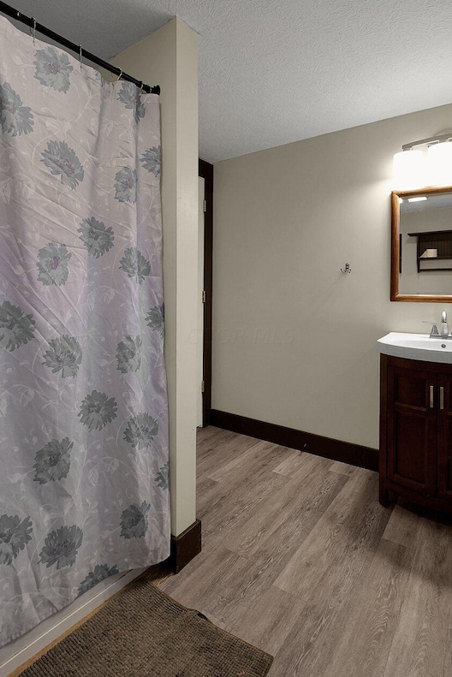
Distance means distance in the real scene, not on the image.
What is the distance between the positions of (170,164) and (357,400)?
2.02 meters

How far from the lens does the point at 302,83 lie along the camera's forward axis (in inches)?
83.1

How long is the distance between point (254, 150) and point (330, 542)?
9.39 feet

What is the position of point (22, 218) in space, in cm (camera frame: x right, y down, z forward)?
(-66, -39, 127)

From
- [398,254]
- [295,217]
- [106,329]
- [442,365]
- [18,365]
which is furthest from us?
[295,217]

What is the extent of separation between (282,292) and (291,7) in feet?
6.00

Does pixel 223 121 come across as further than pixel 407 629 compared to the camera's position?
Yes

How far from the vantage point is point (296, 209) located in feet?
9.68

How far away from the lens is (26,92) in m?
1.28

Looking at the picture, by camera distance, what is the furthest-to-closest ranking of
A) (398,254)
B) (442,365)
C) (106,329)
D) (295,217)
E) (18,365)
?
1. (295,217)
2. (398,254)
3. (442,365)
4. (106,329)
5. (18,365)

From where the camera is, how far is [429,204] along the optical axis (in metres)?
2.38

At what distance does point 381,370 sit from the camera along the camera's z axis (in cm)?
220

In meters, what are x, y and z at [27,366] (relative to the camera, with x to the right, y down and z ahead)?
(-0.66, 0.09, 1.31)

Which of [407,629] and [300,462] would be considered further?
[300,462]

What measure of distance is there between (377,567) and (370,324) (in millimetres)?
1506

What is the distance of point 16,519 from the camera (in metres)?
1.28

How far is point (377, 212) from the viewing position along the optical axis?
2576mm

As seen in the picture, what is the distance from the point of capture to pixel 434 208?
2.37 metres

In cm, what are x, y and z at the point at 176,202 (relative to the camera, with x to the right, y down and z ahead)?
(-21, -59, 165)

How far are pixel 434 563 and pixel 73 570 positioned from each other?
62.4 inches

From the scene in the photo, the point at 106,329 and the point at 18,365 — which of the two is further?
the point at 106,329

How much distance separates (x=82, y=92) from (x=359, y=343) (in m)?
2.19

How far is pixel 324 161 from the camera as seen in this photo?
278cm
